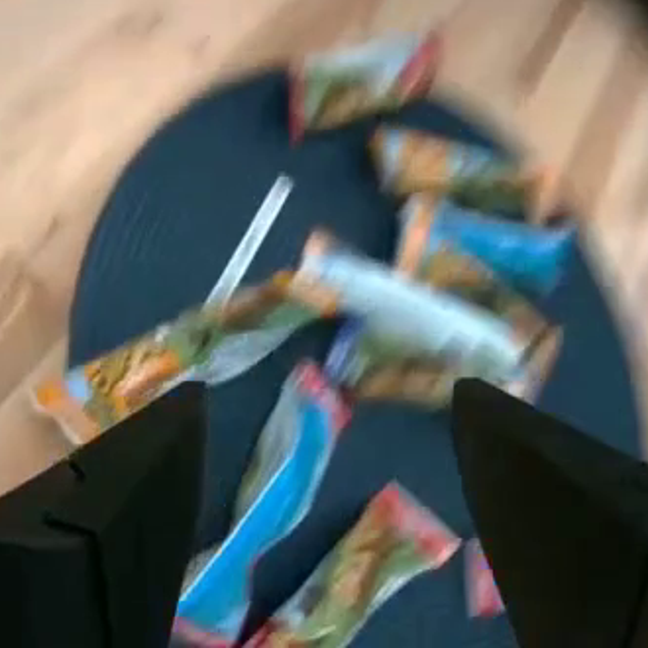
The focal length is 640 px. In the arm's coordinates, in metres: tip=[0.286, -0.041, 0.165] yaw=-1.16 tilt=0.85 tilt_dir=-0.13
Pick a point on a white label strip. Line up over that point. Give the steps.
White label strip: at (262, 224)
Spot straight below the gripper: (84, 480)
Offset right in the image: about 0.074 m
Offset up in the image: about 0.128 m
Image right, in the arm's axes = (cos(yaw), sin(yaw)) = (cos(-1.16), sin(-1.16)) = (0.399, -0.917)
Image up, in the arm's axes = (-sin(yaw), cos(yaw)) = (0.917, 0.399)
Move = offset right * image right + offset up * image up = 0.074 * (0.399, -0.917) + 0.128 * (0.917, 0.399) = (0.147, -0.017) m
Goal = tip + move = (0.286, -0.041) + (0.147, -0.017) = (0.433, -0.058) m
Distance to move = sqrt(0.147^2 + (-0.017)^2) = 0.148 m
Already lined up (within 0.02 m)? 0.148 >= 0.02, so no
